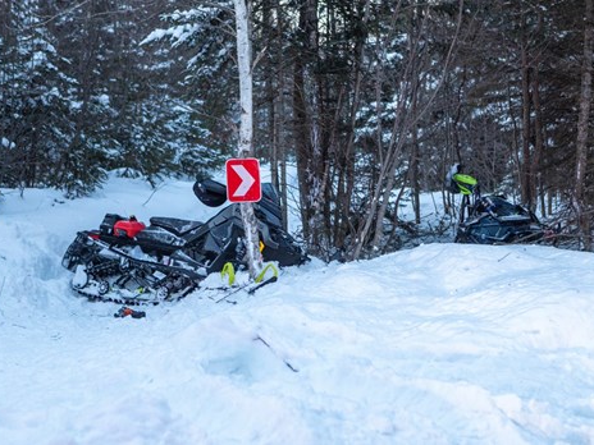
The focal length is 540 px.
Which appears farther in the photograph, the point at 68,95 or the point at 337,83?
the point at 68,95

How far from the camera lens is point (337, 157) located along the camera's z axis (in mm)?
11052

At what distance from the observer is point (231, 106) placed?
11.8 m

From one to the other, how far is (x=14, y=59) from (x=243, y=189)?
702 cm

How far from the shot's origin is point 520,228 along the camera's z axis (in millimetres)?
8693

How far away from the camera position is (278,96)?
11.5 meters

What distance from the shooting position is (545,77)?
12425mm

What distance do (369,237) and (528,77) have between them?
5.99 m

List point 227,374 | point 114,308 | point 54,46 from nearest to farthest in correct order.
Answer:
point 227,374 < point 114,308 < point 54,46

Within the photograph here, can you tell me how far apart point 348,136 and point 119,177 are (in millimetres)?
9405

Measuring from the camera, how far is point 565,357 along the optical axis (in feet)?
12.2

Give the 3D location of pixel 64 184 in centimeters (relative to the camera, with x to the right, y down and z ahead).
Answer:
(-561, -91, 1329)

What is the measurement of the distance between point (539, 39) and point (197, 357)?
461 inches

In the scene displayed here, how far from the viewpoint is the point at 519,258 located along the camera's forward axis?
5.78 metres

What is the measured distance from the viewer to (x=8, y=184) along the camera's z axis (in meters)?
11.0

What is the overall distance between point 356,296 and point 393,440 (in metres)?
2.33

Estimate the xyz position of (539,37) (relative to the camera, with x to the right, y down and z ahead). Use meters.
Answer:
(5.63, -4.29, 12.25)

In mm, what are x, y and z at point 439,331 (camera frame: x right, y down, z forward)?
(1147, 879, 4272)

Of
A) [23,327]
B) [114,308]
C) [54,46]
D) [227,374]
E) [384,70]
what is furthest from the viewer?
[54,46]

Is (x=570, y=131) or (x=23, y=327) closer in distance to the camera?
(x=23, y=327)

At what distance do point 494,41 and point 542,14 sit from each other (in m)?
1.92

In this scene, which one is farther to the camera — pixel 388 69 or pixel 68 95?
pixel 68 95

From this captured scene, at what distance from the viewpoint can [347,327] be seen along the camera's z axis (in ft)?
14.4
